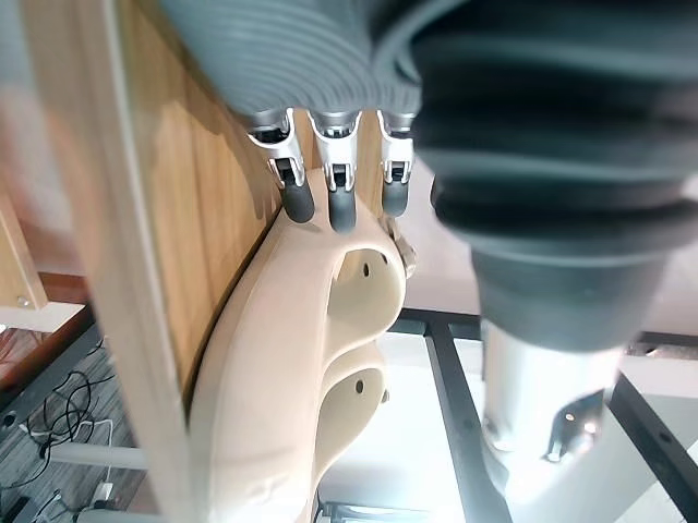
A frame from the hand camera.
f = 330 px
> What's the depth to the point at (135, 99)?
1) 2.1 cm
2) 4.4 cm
2
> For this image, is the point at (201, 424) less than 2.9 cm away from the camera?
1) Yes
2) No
2
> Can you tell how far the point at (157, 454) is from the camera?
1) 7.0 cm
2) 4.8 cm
1
